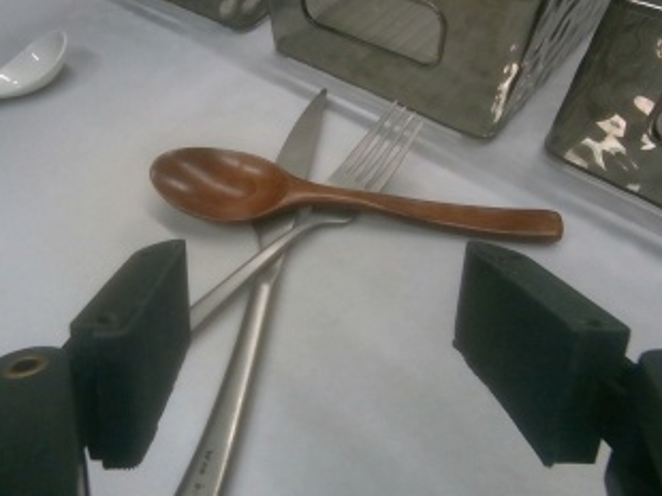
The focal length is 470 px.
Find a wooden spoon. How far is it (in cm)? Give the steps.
Position in the image: (223, 184)
Edge pixels: (150, 173), (556, 241)
Size in the image = √((556 - 150)² + (241 - 173)²) = 412 px
Actual size ≈ 18.2 cm
Distance from the camera = focal length · actual size / size in the image = 470 · 18.2 / 412 = 20.8 cm
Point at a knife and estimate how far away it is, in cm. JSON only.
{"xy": [214, 447], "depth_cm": 16.3}
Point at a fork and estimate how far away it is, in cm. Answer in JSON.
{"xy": [366, 172], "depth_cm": 23.1}
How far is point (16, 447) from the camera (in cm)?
5.2
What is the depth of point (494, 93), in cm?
21.1
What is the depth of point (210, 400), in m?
0.175
